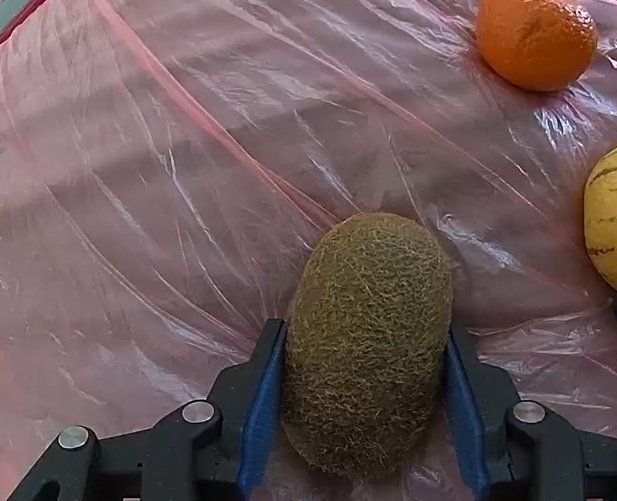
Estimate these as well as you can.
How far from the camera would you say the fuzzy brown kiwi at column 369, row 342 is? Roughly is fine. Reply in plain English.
The fuzzy brown kiwi at column 369, row 342 appears at a camera distance of 9 centimeters.
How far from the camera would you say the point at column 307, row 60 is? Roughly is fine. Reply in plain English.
The point at column 307, row 60 appears at a camera distance of 14 centimeters.
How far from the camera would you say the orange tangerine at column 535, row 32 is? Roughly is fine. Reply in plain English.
The orange tangerine at column 535, row 32 appears at a camera distance of 11 centimeters.
